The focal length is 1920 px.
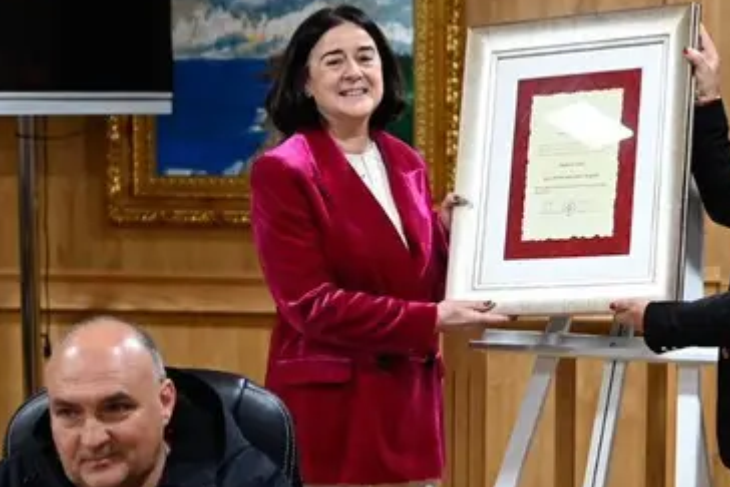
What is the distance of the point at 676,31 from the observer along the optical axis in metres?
3.25

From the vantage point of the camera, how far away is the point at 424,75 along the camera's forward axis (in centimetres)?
545

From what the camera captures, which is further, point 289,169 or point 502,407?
point 502,407

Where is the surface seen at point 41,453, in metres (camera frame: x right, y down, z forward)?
(-0.40, 0.26, 2.37)

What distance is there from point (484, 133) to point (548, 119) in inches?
5.3

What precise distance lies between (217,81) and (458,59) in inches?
27.5

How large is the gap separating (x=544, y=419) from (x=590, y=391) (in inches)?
6.4

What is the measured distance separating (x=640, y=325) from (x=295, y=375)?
0.68 m

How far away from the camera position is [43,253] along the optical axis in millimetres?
5755

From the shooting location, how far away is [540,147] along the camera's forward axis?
3.43 meters

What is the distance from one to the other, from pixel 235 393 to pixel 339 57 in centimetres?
108

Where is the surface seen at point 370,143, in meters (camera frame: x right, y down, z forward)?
(0.01, -0.19, 3.61)

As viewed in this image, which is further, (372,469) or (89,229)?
(89,229)

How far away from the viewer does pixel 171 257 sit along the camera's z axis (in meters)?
5.69

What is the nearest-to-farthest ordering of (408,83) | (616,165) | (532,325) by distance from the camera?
(616,165), (532,325), (408,83)

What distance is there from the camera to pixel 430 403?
11.7ft

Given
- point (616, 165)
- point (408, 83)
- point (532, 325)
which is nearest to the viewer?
point (616, 165)

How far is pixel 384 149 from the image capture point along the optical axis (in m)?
3.63

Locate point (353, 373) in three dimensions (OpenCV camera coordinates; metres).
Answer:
(-0.02, 0.24, 3.48)

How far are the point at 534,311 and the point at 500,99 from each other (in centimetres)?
43

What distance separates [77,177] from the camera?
18.8ft

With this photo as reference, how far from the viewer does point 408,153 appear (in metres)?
3.65
